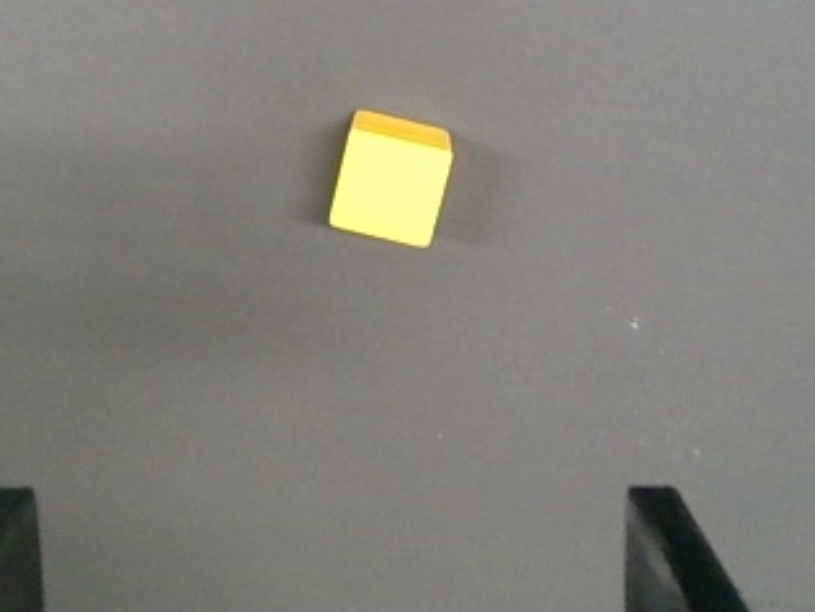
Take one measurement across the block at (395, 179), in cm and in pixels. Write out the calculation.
Physical size: about 5.0 cm
Opposite edges: (341, 166), (441, 191)
Size in the image = sqrt((441 - 341)^2 + (191 - 166)^2) = 103 px
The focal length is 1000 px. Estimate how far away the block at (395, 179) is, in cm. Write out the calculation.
Depth = focal length * physical size / size in the image = 1000 * 5.0 / 103 = 48.5 cm
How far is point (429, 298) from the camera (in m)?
0.547
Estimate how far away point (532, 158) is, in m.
0.527
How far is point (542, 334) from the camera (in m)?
0.552
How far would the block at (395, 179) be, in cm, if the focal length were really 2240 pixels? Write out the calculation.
Depth = focal length * physical size / size in the image = 2240 * 5.0 / 103 = 108.7 cm
